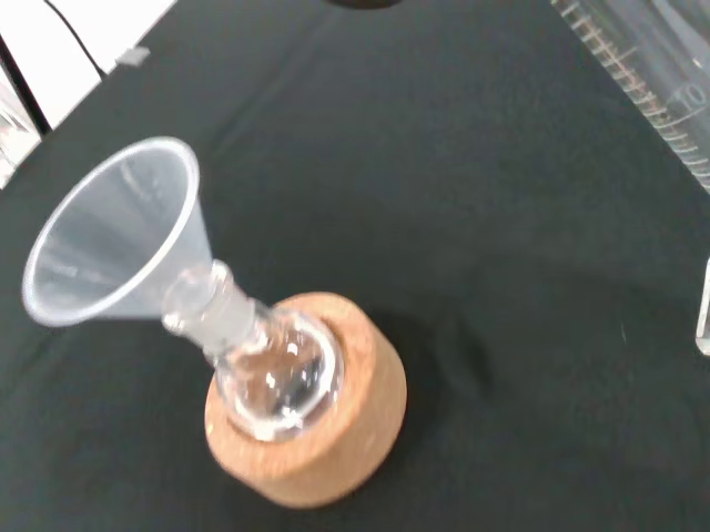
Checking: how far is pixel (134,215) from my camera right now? 232 mm
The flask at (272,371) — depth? 253 mm
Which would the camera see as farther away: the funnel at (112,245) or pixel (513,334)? pixel (513,334)
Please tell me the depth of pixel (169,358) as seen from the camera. 360 mm
